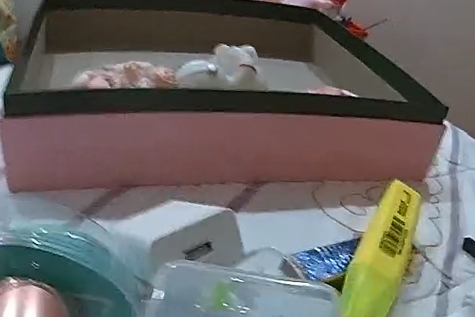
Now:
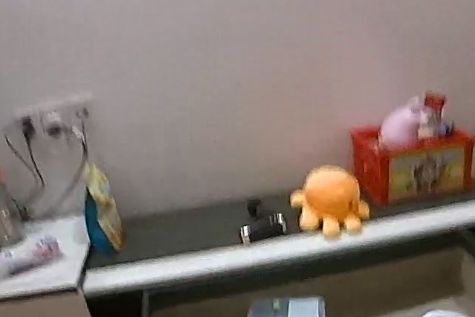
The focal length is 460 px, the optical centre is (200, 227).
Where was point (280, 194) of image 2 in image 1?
hidden
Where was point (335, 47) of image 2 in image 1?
out of view
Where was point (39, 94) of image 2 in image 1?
out of view
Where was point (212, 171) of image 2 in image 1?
hidden
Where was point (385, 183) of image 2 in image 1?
hidden
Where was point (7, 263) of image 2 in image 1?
out of view
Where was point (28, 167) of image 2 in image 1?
out of view
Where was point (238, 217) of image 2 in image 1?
hidden
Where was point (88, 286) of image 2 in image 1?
out of view
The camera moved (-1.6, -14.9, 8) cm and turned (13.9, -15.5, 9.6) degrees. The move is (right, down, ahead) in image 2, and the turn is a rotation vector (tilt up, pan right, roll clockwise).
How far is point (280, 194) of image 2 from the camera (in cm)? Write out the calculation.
Match in image 1: hidden, so can't triangulate
Depth ~ 134.4 cm
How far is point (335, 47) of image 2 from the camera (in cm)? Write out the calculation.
Match in image 1: out of view, so can't triangulate
Depth ~ 120.0 cm
